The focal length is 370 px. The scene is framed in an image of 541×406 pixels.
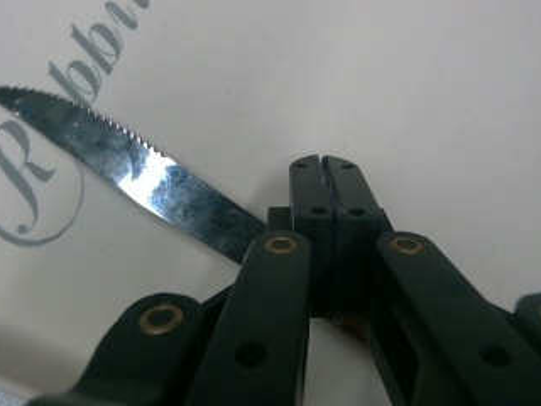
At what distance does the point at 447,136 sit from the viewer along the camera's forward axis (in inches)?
4.39

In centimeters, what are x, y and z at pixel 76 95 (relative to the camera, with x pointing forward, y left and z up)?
(11.2, 5.7, 3.2)

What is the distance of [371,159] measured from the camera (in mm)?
111

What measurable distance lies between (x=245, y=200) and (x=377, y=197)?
0.040m

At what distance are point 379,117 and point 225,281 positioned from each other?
0.223ft

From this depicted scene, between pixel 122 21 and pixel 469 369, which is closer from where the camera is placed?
pixel 469 369

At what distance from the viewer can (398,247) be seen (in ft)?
0.238

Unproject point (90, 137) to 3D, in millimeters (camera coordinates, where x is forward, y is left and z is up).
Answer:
(111, 52, 19)

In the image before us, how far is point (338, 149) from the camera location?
111 mm

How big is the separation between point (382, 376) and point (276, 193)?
55 millimetres

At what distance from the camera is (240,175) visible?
0.110 m

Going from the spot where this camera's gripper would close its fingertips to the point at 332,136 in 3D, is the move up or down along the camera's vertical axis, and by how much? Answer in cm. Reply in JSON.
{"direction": "up", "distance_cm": 2.2}

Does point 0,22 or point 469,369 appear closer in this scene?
point 469,369

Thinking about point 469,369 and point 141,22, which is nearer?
point 469,369

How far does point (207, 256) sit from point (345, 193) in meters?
0.045

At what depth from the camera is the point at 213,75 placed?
0.372ft

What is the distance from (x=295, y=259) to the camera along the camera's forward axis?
69 millimetres

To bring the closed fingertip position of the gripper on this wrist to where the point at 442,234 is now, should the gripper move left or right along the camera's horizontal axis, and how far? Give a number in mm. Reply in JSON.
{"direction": "right", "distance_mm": 34}

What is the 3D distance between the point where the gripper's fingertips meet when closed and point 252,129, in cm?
3.3

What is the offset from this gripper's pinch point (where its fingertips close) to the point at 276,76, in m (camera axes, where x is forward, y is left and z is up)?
(0.003, 0.016, 0.041)

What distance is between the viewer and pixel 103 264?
0.106 metres

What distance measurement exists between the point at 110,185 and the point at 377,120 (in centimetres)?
8.2

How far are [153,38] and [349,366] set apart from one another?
114 millimetres

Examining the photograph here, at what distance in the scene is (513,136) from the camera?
112 millimetres

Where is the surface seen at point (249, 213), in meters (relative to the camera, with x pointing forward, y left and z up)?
(0.108, 0.006, -0.003)
